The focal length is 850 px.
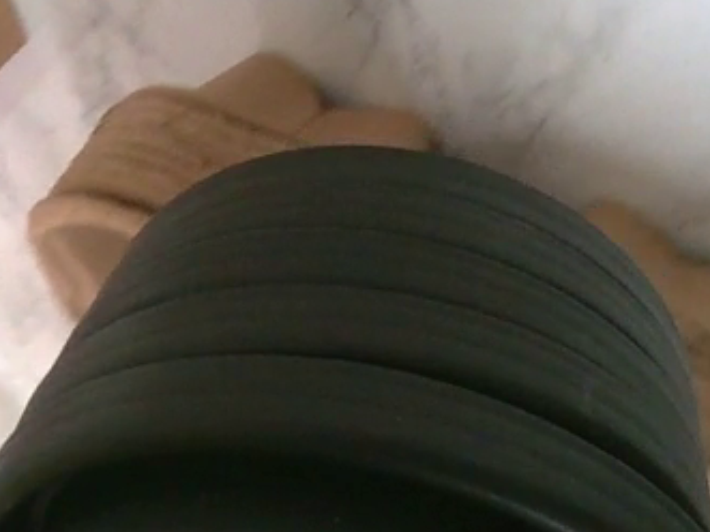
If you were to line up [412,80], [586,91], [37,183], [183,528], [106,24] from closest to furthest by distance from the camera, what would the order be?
[183,528]
[586,91]
[412,80]
[106,24]
[37,183]

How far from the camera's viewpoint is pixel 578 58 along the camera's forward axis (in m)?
0.20

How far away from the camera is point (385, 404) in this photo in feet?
0.24

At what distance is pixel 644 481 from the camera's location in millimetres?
77

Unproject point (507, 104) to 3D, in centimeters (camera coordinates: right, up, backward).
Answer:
(4.1, 4.3, -22.6)

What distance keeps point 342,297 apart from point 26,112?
1.028ft

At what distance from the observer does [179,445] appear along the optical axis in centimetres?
7.2

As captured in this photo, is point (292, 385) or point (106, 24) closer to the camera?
point (292, 385)

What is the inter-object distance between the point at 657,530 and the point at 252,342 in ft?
0.13

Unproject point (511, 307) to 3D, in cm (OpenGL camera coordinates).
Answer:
(1.6, -0.4, -8.5)

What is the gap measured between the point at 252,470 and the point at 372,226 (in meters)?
0.03

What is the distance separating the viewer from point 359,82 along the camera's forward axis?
24.6 cm

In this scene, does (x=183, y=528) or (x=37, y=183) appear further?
(x=37, y=183)

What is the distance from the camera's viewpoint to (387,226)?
0.297ft

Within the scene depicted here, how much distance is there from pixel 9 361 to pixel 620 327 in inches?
29.13

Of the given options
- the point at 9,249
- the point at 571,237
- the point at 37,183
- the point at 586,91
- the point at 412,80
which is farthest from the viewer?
the point at 9,249

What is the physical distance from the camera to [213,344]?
8.0cm

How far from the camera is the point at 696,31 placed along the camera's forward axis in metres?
0.18

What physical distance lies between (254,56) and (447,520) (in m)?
0.20

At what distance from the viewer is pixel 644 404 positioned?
84 millimetres

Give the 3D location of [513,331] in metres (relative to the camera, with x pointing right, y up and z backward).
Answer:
(0.015, -0.006, -0.082)

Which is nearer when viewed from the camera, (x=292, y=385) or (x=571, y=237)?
(x=292, y=385)

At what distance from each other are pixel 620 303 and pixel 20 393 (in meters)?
0.84
